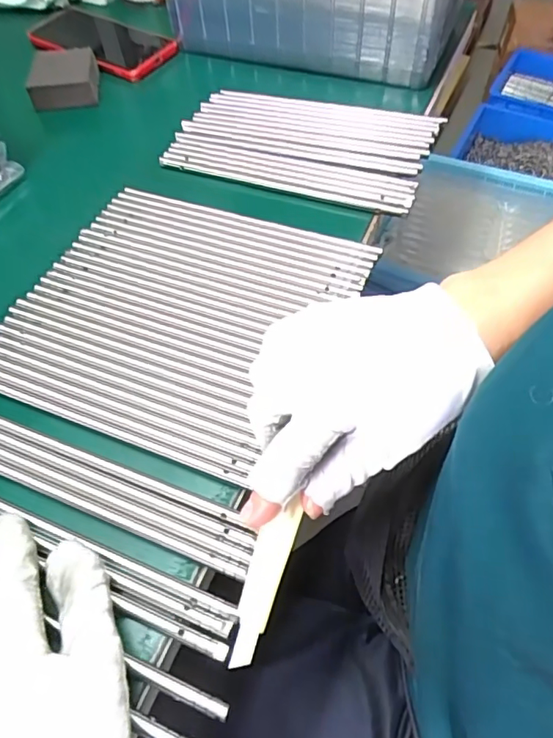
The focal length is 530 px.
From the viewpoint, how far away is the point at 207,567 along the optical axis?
0.272 meters

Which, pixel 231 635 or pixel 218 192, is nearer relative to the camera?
pixel 231 635

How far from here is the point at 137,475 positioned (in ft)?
0.981

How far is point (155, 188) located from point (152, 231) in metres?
0.054

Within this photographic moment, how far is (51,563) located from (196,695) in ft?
0.307

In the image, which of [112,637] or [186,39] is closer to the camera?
[112,637]

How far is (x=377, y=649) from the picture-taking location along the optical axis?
1.255 feet

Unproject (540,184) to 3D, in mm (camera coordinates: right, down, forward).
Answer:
(425, -297, 855)

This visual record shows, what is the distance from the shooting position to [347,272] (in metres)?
0.380

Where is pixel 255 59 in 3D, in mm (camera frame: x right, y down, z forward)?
(-21, -314, 538)

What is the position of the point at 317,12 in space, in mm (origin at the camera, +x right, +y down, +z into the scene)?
(37, -326, 484)

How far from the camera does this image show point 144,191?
439 millimetres

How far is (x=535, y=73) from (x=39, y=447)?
6.063ft

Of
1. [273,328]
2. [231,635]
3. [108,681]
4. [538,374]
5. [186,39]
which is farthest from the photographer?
[186,39]

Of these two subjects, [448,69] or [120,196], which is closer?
[120,196]

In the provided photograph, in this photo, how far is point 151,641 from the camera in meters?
0.257

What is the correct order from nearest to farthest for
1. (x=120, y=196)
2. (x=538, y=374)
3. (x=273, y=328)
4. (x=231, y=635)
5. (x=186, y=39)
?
(x=538, y=374) < (x=231, y=635) < (x=273, y=328) < (x=120, y=196) < (x=186, y=39)

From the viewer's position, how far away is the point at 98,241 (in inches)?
15.94

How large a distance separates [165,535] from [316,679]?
18.1cm

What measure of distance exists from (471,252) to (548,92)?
1.180 m

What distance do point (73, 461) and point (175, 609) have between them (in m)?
0.105

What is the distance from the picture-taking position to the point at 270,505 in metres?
0.246

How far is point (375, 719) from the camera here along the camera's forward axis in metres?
0.353
